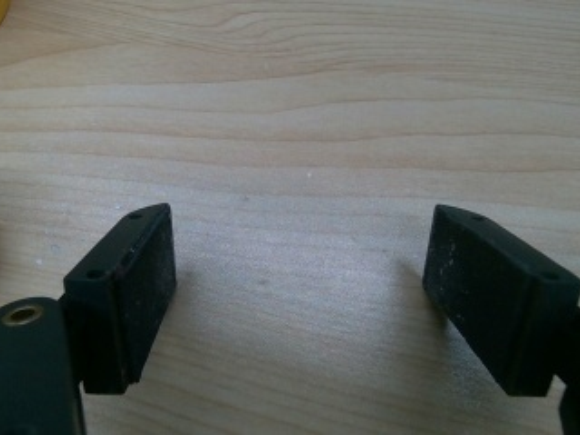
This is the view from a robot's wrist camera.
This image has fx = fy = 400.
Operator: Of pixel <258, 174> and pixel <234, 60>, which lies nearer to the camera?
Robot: Pixel <258, 174>.
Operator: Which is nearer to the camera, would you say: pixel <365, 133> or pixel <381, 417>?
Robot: Pixel <381, 417>.
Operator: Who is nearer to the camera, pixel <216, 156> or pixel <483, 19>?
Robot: Pixel <216, 156>.
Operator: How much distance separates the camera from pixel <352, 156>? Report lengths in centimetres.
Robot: ~12.7 centimeters.
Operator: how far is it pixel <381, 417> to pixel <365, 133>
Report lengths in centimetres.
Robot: ~8.4 centimeters.
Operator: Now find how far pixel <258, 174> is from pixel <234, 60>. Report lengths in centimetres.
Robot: ~5.2 centimeters.
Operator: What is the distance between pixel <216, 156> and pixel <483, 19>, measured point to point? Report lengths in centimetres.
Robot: ~12.5 centimeters.
